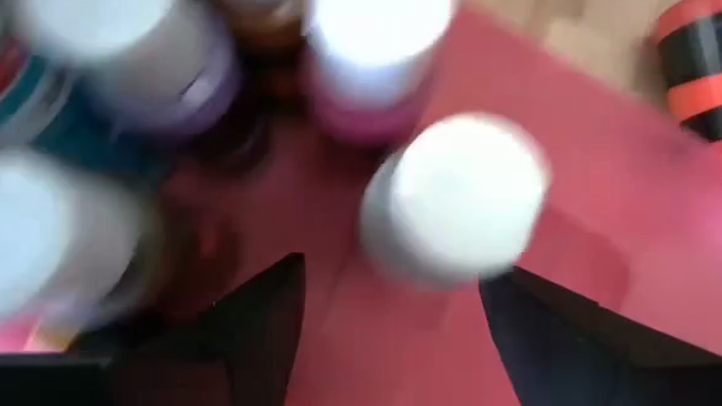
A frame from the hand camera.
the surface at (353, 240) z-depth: 0.162 meters
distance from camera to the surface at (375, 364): 0.155 meters
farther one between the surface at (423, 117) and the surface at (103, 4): The surface at (423, 117)
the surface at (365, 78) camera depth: 0.075 meters
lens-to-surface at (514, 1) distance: 0.183 meters
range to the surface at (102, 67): 0.068 meters
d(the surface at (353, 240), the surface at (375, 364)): 0.049 meters
